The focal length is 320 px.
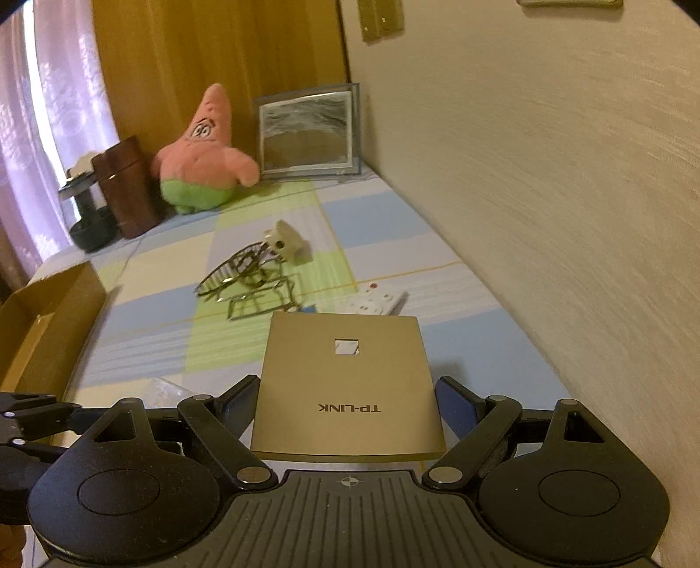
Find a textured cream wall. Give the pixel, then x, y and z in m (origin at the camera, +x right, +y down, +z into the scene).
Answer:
[547, 183], at (0.134, -0.079, 0.180)

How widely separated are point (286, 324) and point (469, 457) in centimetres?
11.5

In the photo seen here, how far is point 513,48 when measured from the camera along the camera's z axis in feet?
0.500

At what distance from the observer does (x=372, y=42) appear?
1.268 ft

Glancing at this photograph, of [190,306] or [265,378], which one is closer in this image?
[265,378]

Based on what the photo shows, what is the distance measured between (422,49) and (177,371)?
40.7cm

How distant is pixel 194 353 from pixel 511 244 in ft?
0.975

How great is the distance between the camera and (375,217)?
1.410 ft

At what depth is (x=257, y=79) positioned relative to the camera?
1.695 feet

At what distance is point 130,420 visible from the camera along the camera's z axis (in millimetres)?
70

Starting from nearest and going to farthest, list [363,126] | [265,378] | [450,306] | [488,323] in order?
[265,378] → [488,323] → [450,306] → [363,126]

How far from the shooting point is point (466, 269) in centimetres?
31.8

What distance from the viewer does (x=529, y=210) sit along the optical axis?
0.685 feet

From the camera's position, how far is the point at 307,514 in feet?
0.153

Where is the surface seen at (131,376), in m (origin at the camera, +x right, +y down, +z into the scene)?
(-0.212, 0.074, 0.264)

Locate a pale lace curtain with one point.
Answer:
(48, 104)

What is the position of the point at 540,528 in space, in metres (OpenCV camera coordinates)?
(0.032, 0.038, 0.038)

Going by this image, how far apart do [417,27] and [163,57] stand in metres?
0.504

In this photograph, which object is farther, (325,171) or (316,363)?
(325,171)
